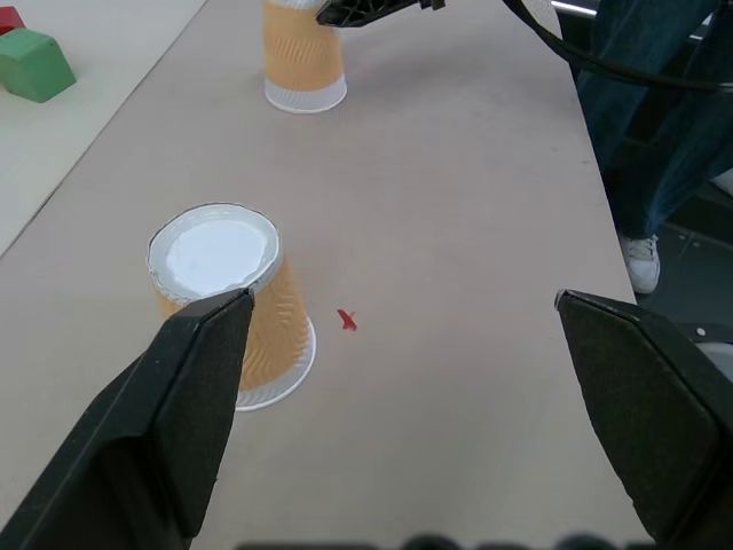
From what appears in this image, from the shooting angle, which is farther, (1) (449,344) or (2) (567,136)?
(2) (567,136)

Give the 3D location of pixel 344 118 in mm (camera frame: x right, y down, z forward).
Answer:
(-20, -132, 380)

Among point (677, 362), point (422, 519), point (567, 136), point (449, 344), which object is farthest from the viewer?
point (567, 136)

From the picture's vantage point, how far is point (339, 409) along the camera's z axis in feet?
0.757

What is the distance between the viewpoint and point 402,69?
1.411 feet

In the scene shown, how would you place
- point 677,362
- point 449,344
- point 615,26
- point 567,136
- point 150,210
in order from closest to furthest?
point 677,362 < point 449,344 < point 150,210 < point 567,136 < point 615,26

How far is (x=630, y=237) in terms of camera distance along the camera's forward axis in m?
1.109

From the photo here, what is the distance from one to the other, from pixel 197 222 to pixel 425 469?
0.153 meters

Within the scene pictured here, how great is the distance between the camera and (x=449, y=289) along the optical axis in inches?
10.96

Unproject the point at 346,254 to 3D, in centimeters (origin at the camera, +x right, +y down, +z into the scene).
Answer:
(-1.4, -1.3, 29.1)

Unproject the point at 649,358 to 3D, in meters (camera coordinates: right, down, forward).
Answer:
(0.044, 0.013, 0.071)

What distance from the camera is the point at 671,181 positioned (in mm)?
961

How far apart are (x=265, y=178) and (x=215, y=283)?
175 millimetres

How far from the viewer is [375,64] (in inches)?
17.09

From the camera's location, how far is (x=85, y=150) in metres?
0.347

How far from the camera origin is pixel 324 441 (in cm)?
22.0

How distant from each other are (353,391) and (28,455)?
0.159 m

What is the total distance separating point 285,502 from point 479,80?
38.8cm

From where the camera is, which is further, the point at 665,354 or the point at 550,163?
the point at 550,163

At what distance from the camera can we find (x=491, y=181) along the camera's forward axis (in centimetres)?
34.1

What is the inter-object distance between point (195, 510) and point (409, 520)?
156 mm

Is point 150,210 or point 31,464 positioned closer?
point 31,464

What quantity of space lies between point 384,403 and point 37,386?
0.594 feet
